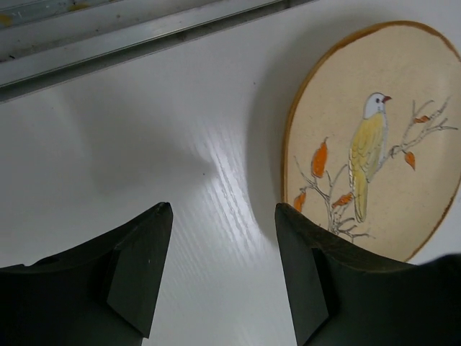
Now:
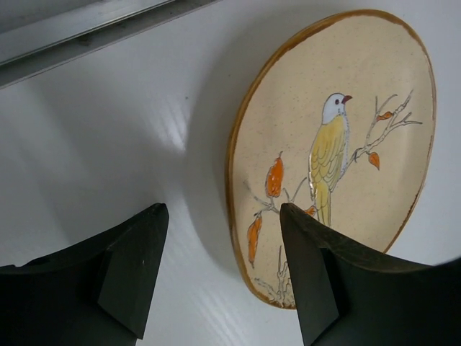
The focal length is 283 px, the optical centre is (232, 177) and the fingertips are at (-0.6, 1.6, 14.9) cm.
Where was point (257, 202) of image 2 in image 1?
[303, 178]
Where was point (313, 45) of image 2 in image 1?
[360, 48]
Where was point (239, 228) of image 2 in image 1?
[288, 195]
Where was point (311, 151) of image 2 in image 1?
[352, 141]
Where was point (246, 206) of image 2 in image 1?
[294, 179]
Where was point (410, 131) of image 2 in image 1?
[446, 136]
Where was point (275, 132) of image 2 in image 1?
[323, 119]
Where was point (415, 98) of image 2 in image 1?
[452, 105]
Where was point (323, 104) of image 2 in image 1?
[365, 101]
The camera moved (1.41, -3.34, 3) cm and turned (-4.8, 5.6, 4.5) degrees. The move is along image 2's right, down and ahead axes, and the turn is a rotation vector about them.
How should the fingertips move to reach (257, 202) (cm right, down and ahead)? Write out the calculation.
In image 1: (303, 178)
Lens distortion: small
Without the rotation = (303, 178) rotated by (4.8, -5.6, -4.5) degrees = (273, 150)
Shift in y = 150 − 202 = -52 px
Pixels from centre = 150 − 177 = -27 px
Depth = (focal length × move down − pixels from centre × move ahead) ÷ shift = (283 × (-3.34) − (-27) × 3) ÷ (-52) = (-945.22 − (-81)) ÷ (-52) = -864.22 ÷ (-52) = 16.6 cm
Right of the camera = (x − centre x) × depth ÷ focal length = (257 − 232) × 16.6 ÷ 283 = 1.5 cm
Down from the camera = (y − centre y) × depth ÷ focal length = (202 − 177) × 16.6 ÷ 283 = 1.5 cm
Offset = (right, down, depth) − fingertips = (1.5, 1.5, 16.6) − (-0.6, 1.6, 14.9) = (2.1, -0.1, 1.7) cm
Between the fingers? maybe
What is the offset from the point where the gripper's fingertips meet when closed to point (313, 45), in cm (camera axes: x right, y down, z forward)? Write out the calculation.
In image 1: (360, 48)
Lens distortion: small
Without the rotation = (360, 48) rotated by (4.8, -5.6, -4.5) degrees = (321, 15)
Shift in y = 15 − 45 = -30 px
Pixels from centre = 15 − 177 = -162 px
Depth = (focal length × move down − pixels from centre × move ahead) ÷ shift = (283 × (-3.34) − (-162) × 3) ÷ (-30) = (-945.22 − (-486)) ÷ (-30) = -459.22 ÷ (-30) = 15.3 cm
Right of the camera = (x − centre x) × depth ÷ focal length = (313 − 232) × 15.3 ÷ 283 = 4.4 cm
Down from the camera = (y − centre y) × depth ÷ focal length = (45 − 177) × 15.3 ÷ 283 = -7.1 cm
Offset = (right, down, depth) − fingertips = (4.4, -7.1, 15.3) − (-0.6, 1.6, 14.9) = (5.0, -8.7, 0.4) cm
Between the fingers? no
